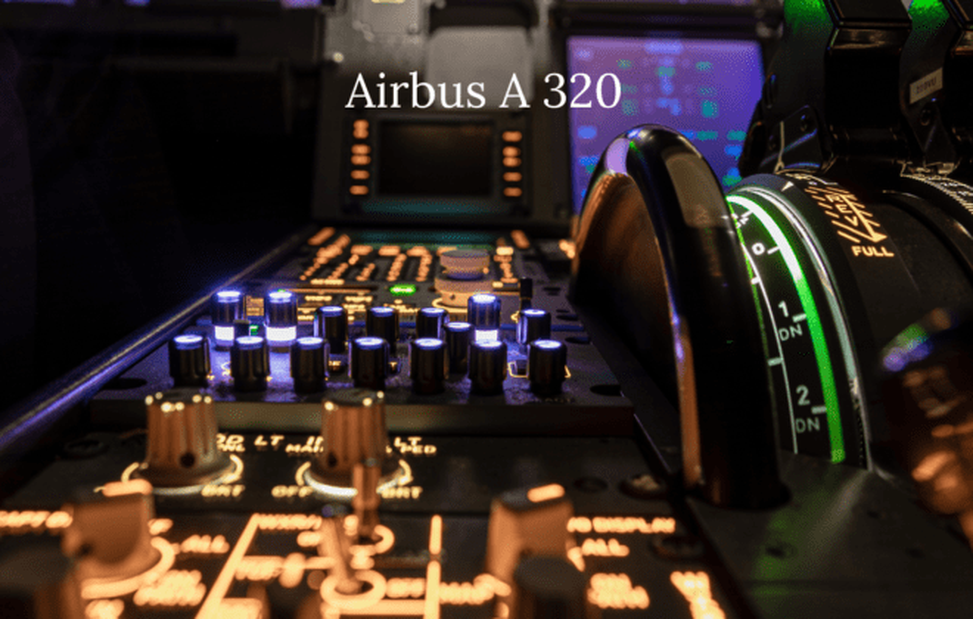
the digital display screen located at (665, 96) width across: 0.17 meters
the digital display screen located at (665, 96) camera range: 0.80 meters
